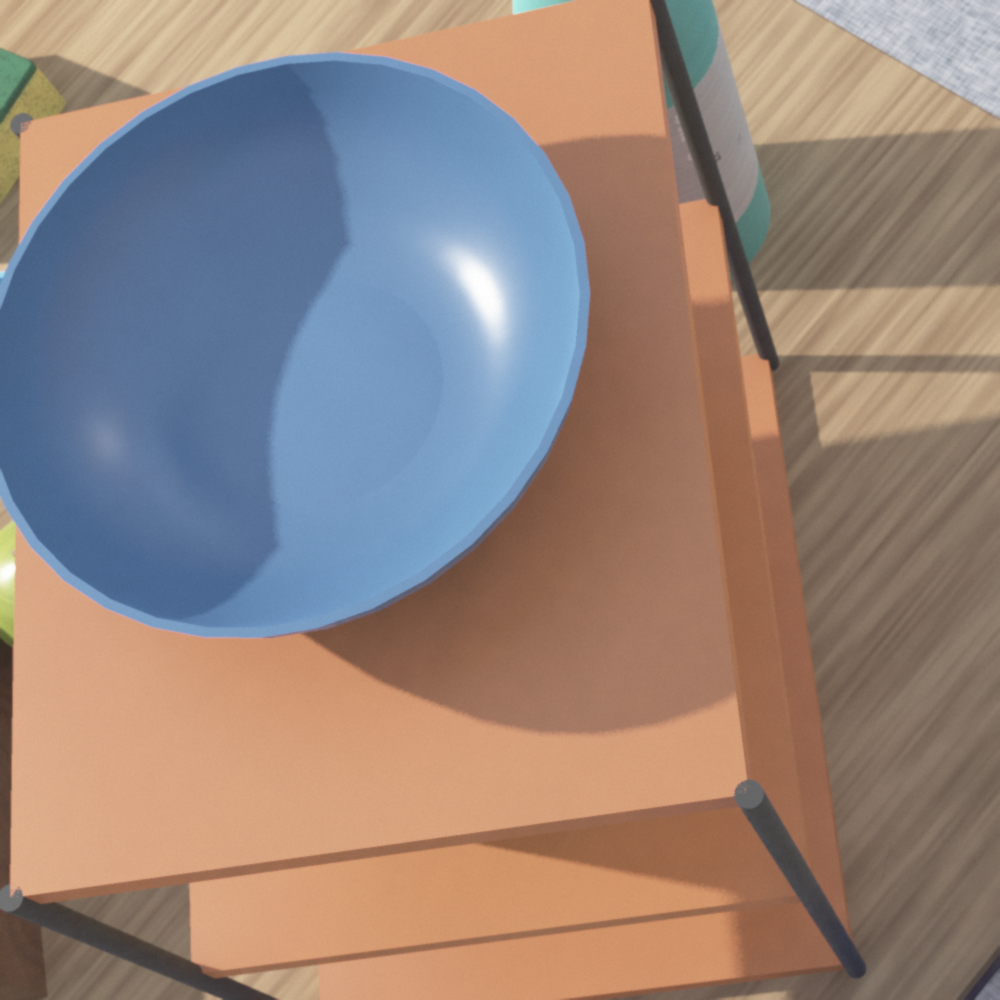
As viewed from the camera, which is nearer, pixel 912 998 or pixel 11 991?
pixel 912 998

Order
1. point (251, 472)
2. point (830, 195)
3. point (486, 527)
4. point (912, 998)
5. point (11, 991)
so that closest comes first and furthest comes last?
1. point (486, 527)
2. point (251, 472)
3. point (912, 998)
4. point (11, 991)
5. point (830, 195)

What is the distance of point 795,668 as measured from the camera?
2.916 feet

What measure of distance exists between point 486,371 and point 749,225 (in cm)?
33.8

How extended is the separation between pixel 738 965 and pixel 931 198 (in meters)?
0.36

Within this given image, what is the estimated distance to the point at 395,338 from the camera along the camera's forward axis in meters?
0.66

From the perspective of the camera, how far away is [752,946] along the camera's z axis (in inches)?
33.51

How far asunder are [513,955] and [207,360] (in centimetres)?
32.1

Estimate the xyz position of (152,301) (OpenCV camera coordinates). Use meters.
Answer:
(-0.111, -0.063, 0.679)

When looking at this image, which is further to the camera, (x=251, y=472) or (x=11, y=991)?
(x=11, y=991)

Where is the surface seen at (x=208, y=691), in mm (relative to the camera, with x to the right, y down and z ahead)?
(-88, 58, 639)

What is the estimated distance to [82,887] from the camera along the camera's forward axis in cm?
62.6

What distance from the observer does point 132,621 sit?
654 millimetres

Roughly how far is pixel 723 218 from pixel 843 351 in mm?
146

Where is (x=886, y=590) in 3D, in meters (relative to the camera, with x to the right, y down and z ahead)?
(0.165, 0.039, 0.904)

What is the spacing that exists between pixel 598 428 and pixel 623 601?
0.06 meters

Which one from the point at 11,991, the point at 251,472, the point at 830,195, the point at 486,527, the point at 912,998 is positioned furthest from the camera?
the point at 830,195

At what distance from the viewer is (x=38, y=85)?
1085 mm

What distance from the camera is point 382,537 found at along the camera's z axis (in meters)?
0.63

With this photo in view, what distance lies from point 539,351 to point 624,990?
334 millimetres

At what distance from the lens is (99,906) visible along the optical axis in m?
0.94

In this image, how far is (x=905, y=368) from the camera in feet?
3.08
